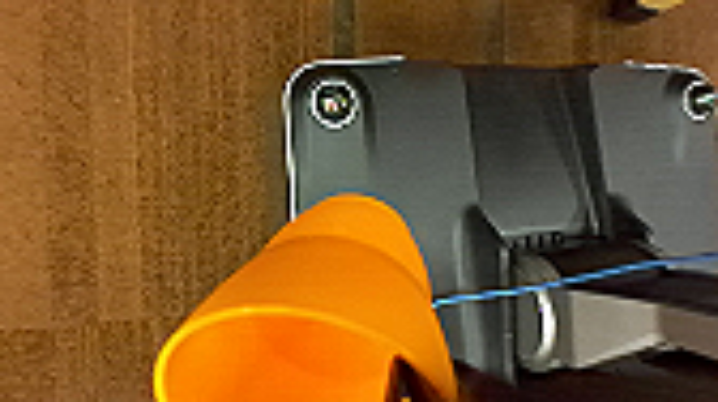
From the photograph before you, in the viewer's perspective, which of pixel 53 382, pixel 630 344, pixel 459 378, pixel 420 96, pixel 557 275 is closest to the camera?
pixel 459 378

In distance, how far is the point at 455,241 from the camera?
1.482 feet

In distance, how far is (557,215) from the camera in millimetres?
525

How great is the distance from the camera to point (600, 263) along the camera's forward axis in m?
0.397

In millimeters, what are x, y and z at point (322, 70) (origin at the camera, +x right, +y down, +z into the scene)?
(-41, -150, 445)

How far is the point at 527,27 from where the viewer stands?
32.30 inches

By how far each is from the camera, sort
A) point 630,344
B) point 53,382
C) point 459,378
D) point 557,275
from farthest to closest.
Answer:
point 53,382
point 557,275
point 630,344
point 459,378

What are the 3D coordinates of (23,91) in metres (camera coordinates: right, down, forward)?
(-0.542, -0.177, 0.626)

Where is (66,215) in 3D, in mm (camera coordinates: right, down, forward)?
(-486, 25, 643)

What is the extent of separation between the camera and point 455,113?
476 millimetres

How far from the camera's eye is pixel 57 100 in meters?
0.635

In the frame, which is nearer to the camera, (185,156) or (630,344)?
(630,344)

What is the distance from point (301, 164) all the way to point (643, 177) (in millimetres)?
470

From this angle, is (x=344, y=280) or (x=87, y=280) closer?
(x=344, y=280)

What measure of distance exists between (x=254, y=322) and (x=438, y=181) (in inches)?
13.93

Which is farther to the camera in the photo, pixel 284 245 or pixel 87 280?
pixel 87 280

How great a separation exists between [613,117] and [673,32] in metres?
0.616

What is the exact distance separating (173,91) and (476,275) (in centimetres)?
57.6

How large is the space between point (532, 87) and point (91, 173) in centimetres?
71.1

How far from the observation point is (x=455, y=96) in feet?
1.570

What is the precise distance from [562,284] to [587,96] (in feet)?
0.989

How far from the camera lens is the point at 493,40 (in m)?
0.801

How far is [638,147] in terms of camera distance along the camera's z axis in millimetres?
539
